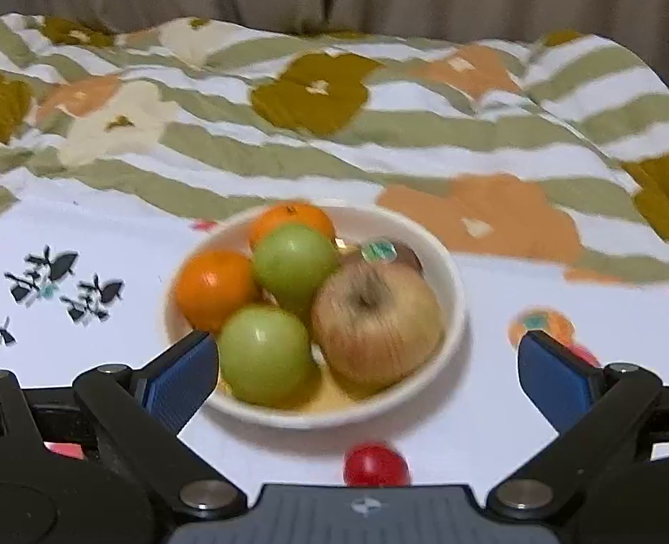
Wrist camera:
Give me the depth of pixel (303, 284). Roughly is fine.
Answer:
32 cm
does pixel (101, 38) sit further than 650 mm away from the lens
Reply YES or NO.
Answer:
YES
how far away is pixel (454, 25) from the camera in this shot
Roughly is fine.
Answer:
123 cm
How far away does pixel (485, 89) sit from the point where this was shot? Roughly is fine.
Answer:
100 cm
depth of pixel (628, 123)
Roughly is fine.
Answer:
85 cm
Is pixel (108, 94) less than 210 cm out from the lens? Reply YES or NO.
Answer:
YES
